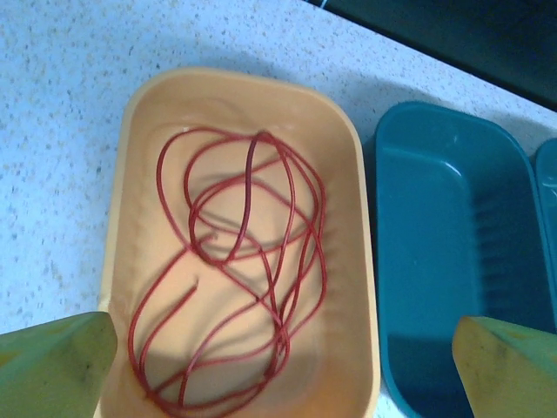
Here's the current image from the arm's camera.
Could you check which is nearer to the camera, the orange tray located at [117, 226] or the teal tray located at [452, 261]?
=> the orange tray
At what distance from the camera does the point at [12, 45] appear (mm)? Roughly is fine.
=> 258 millimetres
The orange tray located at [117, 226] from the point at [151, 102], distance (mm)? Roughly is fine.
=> 87 millimetres
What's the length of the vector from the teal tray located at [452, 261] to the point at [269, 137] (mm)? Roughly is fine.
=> 212 millimetres
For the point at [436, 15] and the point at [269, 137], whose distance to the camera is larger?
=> the point at [436, 15]
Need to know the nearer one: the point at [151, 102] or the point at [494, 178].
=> the point at [151, 102]
